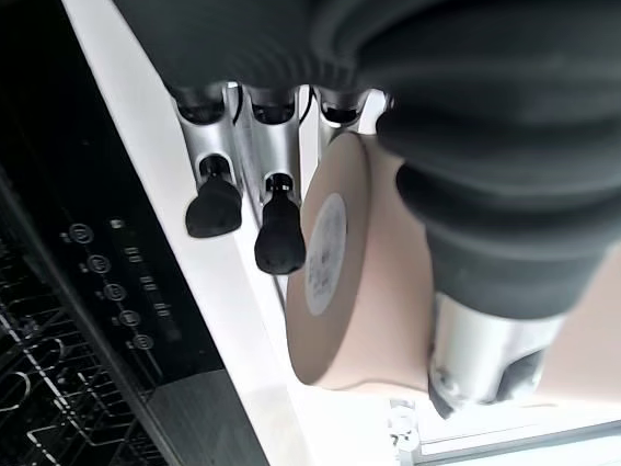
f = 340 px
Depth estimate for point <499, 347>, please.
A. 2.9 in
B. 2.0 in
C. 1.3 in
A. 2.9 in

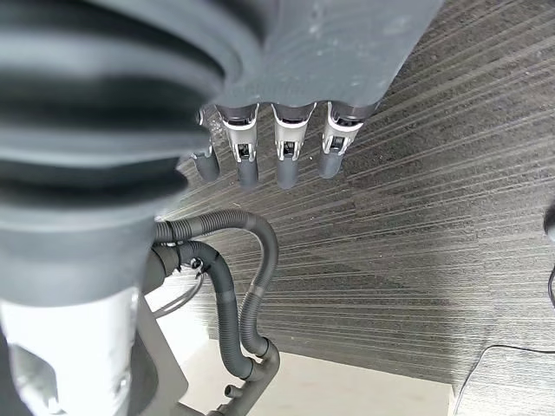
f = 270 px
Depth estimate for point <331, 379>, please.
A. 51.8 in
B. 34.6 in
B. 34.6 in

